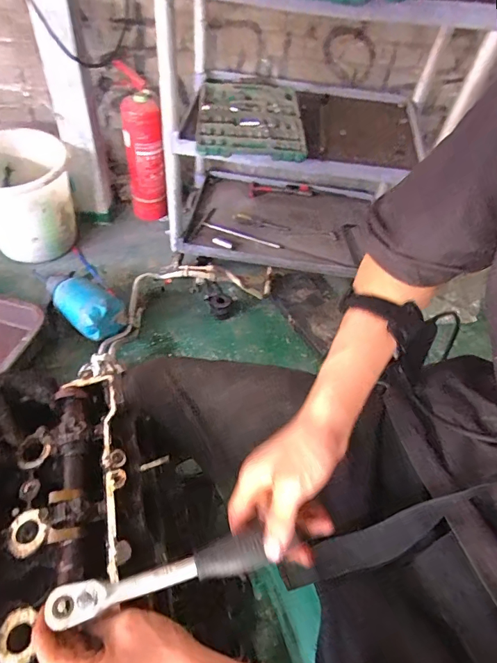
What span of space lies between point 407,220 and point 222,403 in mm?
283

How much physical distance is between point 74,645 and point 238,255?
118.5 centimetres

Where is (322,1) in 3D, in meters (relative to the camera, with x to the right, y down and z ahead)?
(0.140, -0.624, 0.817)

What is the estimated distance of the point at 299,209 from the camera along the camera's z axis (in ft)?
5.066

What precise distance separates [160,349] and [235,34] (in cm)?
105.8

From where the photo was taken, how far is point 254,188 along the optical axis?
64.33 inches

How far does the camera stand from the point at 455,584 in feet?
1.045

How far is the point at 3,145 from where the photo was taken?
1.338 m

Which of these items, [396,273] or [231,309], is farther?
[231,309]

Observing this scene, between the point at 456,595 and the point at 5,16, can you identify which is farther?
the point at 5,16

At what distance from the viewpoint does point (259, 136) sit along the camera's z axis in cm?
110.5

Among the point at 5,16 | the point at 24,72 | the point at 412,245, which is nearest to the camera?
the point at 412,245

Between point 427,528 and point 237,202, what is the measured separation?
1371 millimetres

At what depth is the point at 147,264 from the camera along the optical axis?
1.497 m

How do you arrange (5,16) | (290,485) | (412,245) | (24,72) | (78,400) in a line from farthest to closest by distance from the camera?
(24,72) → (5,16) → (78,400) → (412,245) → (290,485)

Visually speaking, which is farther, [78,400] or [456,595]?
[78,400]

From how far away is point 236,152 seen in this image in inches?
42.17

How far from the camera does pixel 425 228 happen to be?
325 mm

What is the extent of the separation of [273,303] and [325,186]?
0.596m

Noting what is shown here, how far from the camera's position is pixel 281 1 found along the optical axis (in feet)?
2.683

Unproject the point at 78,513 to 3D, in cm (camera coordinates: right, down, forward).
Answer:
(-15.7, 16.8, 38.0)

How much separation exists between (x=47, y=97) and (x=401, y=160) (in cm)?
117.1

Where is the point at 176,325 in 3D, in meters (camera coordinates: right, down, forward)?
(-0.223, -0.018, 1.287)
